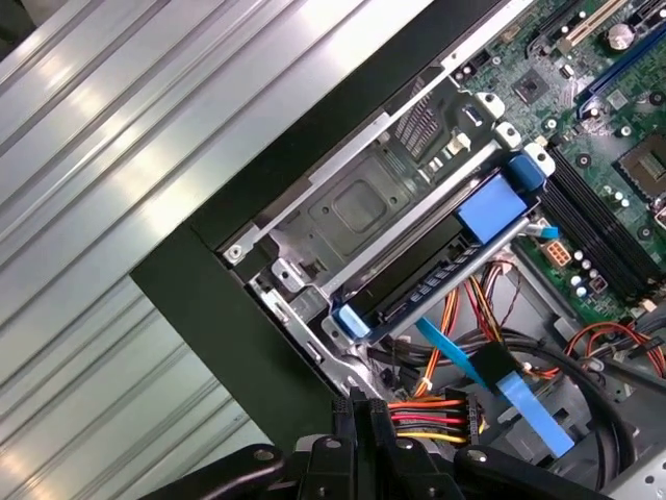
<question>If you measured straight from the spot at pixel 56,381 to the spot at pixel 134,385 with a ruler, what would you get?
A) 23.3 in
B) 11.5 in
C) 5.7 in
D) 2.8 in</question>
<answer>D</answer>
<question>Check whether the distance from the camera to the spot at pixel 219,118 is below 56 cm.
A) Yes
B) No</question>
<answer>A</answer>
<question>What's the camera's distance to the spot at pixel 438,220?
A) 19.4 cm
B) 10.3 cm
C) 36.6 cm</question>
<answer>A</answer>
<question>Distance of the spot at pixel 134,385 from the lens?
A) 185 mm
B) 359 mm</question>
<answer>B</answer>
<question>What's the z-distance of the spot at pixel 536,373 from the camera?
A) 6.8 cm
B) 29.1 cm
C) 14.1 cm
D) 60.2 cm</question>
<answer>B</answer>
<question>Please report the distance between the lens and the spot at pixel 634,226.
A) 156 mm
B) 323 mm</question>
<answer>B</answer>
